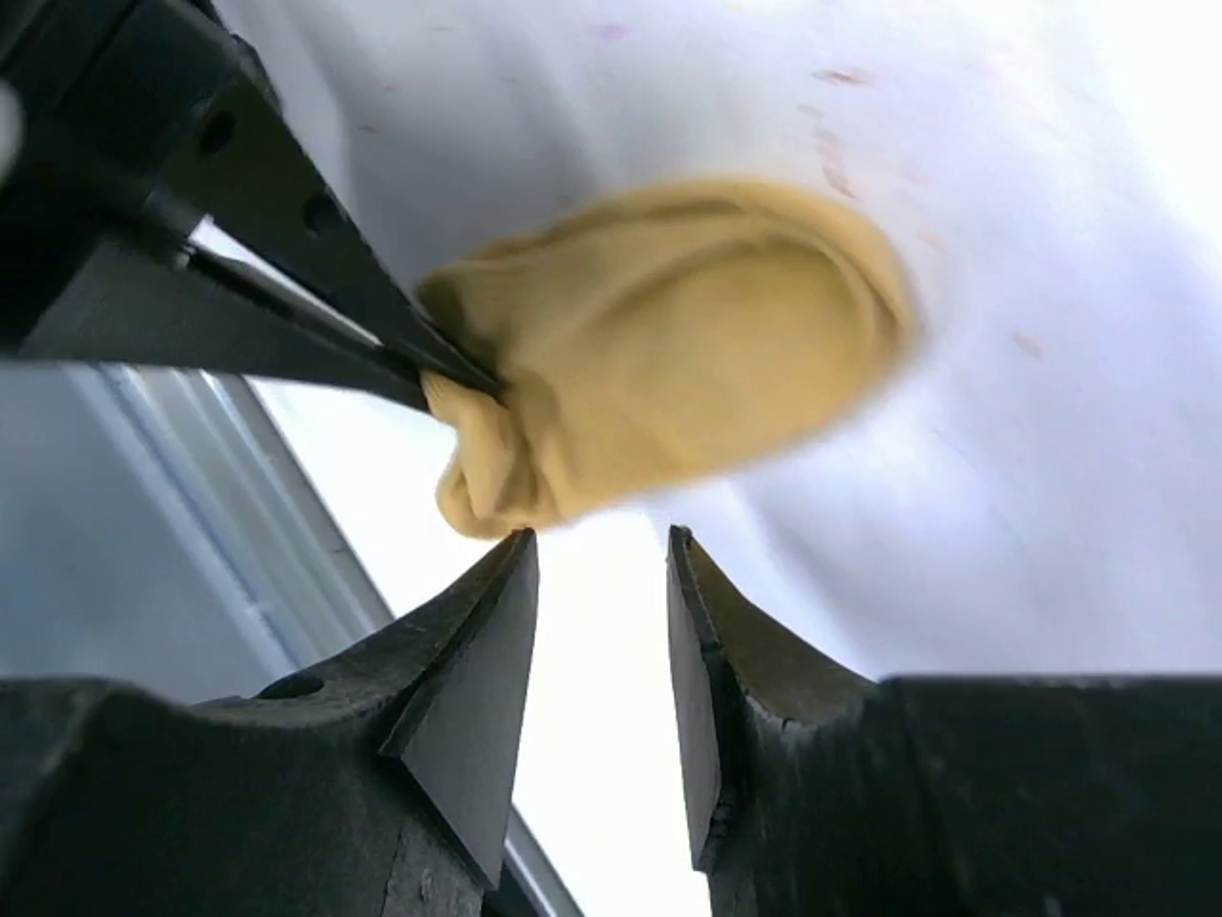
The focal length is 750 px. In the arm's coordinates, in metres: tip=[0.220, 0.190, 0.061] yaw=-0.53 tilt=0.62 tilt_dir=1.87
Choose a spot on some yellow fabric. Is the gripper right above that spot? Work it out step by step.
Yellow fabric: at (676, 333)
Where the gripper would land: (689, 459)
Error right in the picture: about -0.004 m
Error up in the picture: about 0.031 m
Picture right, in the arm's axes = (cos(yaw), sin(yaw)) = (cos(-0.53), sin(-0.53)) = (0.863, -0.506)
Picture up, in the arm's axes = (-sin(yaw), cos(yaw)) = (0.506, 0.863)
Move = error right * picture right + error up * picture up = -0.004 * (0.863, -0.506) + 0.031 * (0.506, 0.863) = (0.012, 0.029) m
Target = tip + move = (0.220, 0.190) + (0.012, 0.029) = (0.232, 0.219) m
Length of the move = sqrt(0.012^2 + 0.029^2) = 0.031 m
Lined up (within 0.02 m)? 0.031 >= 0.02, so no
